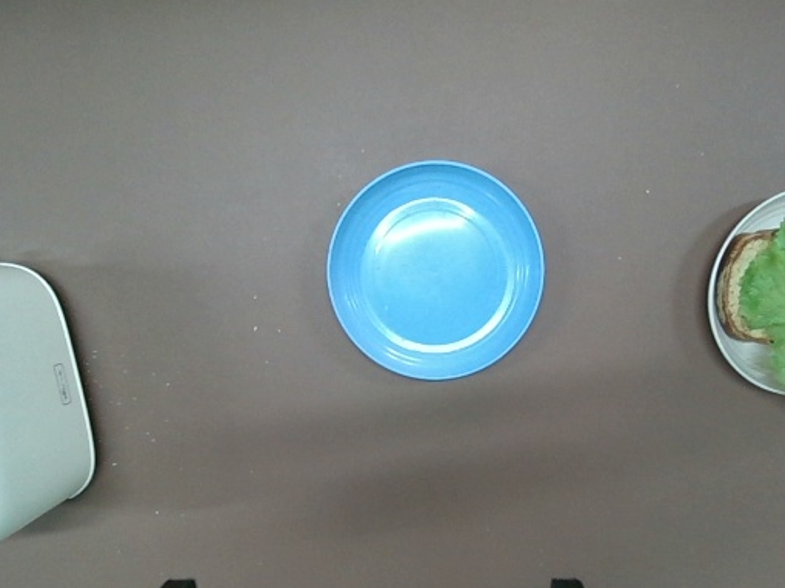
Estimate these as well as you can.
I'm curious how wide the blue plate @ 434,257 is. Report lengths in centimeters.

approx. 20 cm

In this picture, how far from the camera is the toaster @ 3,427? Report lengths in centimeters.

approx. 45 cm

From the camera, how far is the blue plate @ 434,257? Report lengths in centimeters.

approx. 56 cm

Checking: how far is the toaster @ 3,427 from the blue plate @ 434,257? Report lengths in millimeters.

approx. 381 mm

